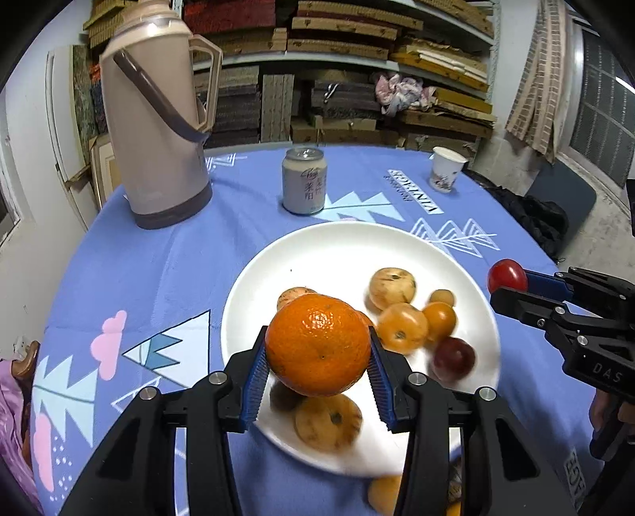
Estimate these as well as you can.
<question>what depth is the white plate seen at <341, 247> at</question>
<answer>Approximately 28.1 centimeters</answer>
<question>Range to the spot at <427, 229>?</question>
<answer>Approximately 35.3 centimeters</answer>
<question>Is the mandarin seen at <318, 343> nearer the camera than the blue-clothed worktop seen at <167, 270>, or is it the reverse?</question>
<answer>The mandarin</answer>
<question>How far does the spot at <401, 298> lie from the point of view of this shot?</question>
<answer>Approximately 20.8 centimeters</answer>
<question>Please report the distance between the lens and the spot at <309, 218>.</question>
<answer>Approximately 35.4 centimeters</answer>
